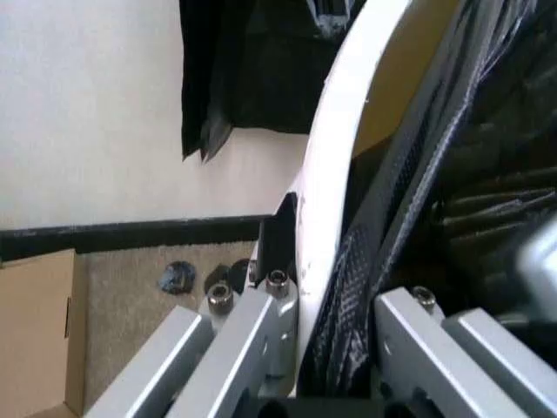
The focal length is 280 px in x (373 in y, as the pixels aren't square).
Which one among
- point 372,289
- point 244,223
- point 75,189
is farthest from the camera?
point 244,223

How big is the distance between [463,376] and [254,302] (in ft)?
0.167

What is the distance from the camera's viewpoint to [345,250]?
86mm

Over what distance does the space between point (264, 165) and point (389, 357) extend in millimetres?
413

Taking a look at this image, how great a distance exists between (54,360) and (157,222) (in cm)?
19.7

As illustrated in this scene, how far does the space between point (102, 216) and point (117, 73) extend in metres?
0.187

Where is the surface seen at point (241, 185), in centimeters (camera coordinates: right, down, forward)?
(-6.2, -3.2, 49.1)

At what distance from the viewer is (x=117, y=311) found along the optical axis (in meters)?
0.466

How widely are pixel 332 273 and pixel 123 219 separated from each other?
462 millimetres

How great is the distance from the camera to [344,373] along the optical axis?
0.084 m

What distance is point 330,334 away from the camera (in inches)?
3.37

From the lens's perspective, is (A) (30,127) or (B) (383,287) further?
(A) (30,127)

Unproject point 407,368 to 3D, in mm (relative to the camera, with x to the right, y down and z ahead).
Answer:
(34, 31, 73)

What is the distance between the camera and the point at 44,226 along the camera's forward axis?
0.435 metres

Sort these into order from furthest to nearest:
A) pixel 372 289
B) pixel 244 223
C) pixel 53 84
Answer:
pixel 244 223 > pixel 53 84 > pixel 372 289

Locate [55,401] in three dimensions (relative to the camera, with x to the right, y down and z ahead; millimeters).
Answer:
(-266, 171, 336)

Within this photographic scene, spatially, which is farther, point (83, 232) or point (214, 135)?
point (83, 232)

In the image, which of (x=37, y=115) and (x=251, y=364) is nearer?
(x=251, y=364)

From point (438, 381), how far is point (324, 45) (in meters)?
0.341

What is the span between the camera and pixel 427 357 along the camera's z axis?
65 millimetres

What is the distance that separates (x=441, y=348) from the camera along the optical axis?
0.066 meters

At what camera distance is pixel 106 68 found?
1.114ft

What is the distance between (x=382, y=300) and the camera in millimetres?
81
